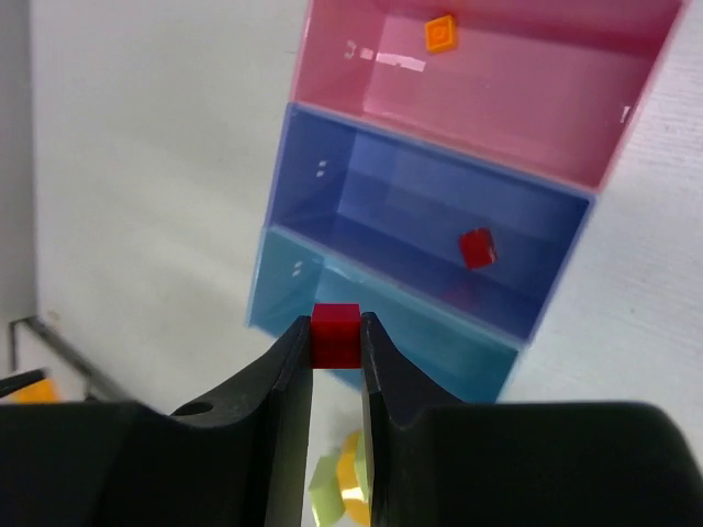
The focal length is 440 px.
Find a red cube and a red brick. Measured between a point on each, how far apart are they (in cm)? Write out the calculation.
Red cube: at (336, 334), depth ≈ 12.6 cm
Red brick: at (475, 248), depth ≈ 26.1 cm
Gap in the image plane ≈ 8.4 cm
Depth gap = 26.1 − 12.6 = 13.5 cm
Distance = √(gap in the image plane² + depth gap²) = √(8.4² + 13.5²) = 15.9 cm
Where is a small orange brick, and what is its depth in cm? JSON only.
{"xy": [441, 33], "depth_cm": 25.4}
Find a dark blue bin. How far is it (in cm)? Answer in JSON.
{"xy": [417, 210], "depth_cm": 29.0}
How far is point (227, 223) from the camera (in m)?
0.393
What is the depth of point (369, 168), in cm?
30.4
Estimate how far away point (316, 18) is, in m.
0.228
